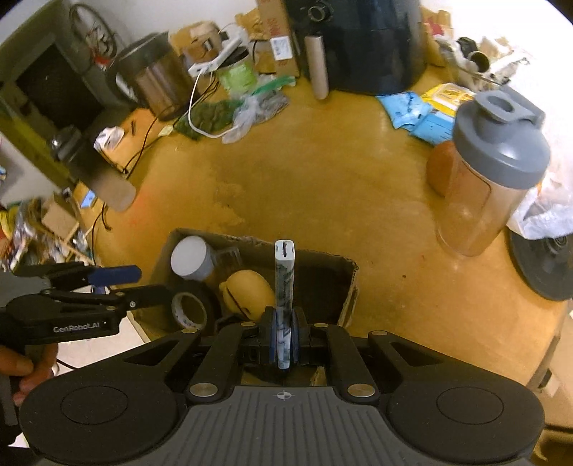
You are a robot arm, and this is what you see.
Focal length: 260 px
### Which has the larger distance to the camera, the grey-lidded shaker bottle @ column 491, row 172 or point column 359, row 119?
point column 359, row 119

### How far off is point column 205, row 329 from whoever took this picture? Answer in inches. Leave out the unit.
11.7

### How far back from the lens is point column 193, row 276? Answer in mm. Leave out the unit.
300

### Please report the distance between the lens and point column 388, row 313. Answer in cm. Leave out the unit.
27.5

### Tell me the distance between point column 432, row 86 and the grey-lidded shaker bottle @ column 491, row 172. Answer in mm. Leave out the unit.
442

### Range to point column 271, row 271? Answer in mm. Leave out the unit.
329

